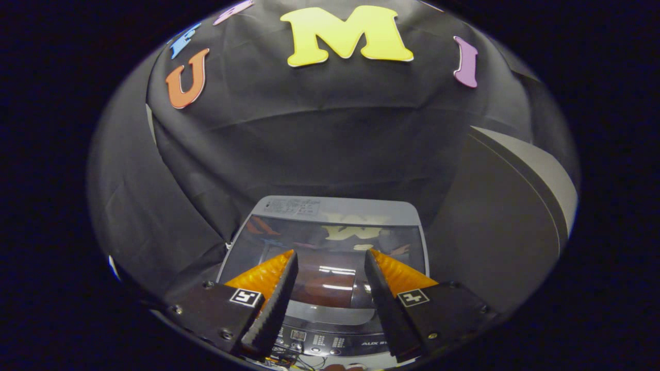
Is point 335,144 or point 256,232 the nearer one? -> Between point 256,232 and point 335,144, the nearer to the camera turns out to be point 256,232.
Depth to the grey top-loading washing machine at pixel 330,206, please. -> Seen from the camera, the grey top-loading washing machine at pixel 330,206 lies at a depth of 33.4 cm.
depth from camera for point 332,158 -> The depth at point 332,158 is 57.0 cm.
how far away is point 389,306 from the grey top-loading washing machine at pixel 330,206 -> The real-world distance between the grey top-loading washing machine at pixel 330,206 and point 389,306 is approximately 27.5 cm.
